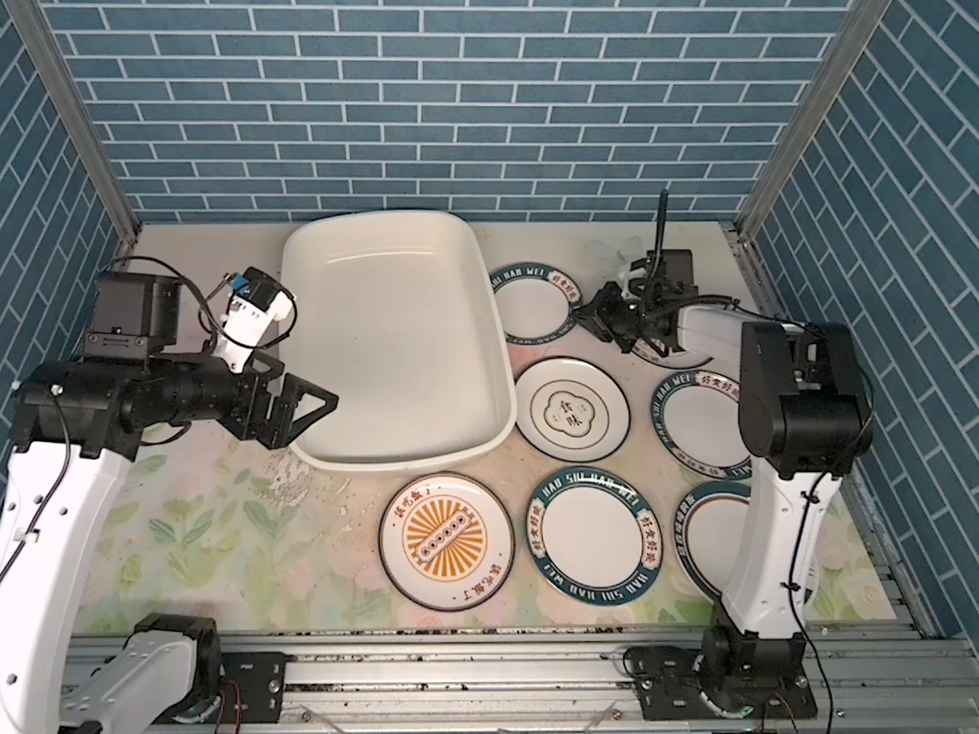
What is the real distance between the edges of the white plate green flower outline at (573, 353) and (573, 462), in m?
0.173
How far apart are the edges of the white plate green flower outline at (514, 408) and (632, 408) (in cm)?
17.8
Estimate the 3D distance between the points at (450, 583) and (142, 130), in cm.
86.5
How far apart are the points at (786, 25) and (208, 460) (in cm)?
106.3
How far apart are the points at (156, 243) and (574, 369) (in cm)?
79.4
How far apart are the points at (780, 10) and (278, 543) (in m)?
1.037
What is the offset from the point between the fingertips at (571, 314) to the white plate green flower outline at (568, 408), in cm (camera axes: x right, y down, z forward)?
-2.4, 13.8, -8.3
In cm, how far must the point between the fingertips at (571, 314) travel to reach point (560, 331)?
4.1
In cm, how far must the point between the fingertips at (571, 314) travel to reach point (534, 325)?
6.3
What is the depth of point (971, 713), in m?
0.746
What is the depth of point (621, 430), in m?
0.951
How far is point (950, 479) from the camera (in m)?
0.804
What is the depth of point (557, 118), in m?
1.089
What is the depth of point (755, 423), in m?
0.598
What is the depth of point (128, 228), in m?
1.249
